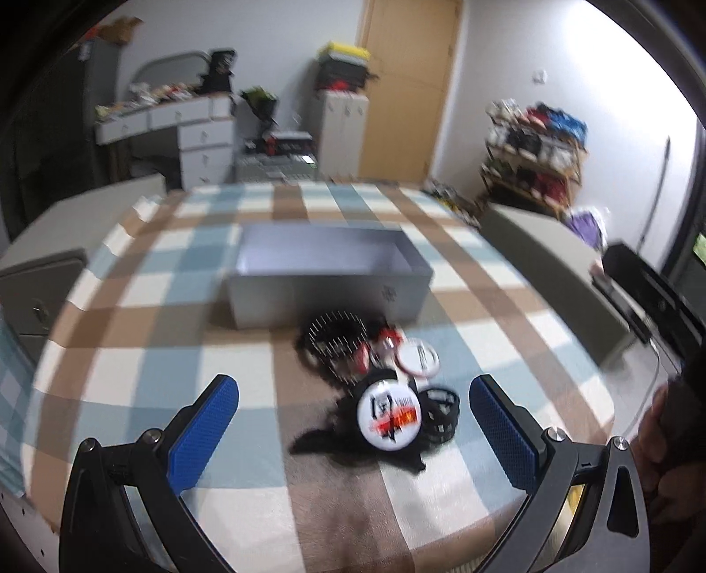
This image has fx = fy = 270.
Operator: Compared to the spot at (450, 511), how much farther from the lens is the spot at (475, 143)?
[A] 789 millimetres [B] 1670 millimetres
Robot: B
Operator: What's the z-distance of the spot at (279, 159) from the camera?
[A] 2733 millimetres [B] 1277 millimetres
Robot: B
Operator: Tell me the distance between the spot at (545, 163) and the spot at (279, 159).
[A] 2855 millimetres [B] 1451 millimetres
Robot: B
